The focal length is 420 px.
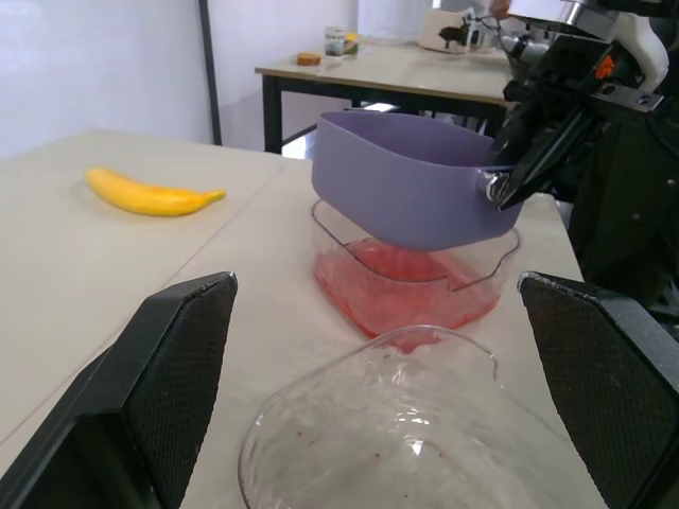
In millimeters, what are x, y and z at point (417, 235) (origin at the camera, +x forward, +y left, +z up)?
(287, -53, 13)

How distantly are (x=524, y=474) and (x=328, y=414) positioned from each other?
4.96 inches

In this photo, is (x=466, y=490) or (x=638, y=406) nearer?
(x=638, y=406)

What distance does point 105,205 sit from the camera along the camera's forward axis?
50.6cm

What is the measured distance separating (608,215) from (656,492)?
1.048m

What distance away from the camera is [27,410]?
0.269 m

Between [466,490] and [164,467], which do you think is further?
[466,490]

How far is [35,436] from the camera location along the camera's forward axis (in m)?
0.054

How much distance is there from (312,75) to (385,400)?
3.732 ft

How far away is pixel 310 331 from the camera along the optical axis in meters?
0.339

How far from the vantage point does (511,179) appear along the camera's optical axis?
25.9 centimetres

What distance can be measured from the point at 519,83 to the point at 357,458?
265 millimetres

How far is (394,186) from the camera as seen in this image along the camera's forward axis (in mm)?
277

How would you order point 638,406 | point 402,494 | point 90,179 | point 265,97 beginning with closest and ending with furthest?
point 638,406 < point 402,494 < point 90,179 < point 265,97

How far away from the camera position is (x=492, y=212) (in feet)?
0.933

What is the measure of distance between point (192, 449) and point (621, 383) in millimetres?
72

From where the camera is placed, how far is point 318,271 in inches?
15.57

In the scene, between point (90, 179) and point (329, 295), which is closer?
point (329, 295)

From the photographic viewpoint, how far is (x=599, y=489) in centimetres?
6.9

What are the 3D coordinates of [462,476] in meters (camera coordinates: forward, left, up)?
(0.247, -0.072, -0.133)

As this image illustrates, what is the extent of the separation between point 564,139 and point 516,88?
59 mm

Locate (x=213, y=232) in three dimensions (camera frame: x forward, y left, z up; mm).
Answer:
(467, 142, 25)

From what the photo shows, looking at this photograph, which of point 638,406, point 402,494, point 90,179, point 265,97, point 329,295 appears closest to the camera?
point 638,406
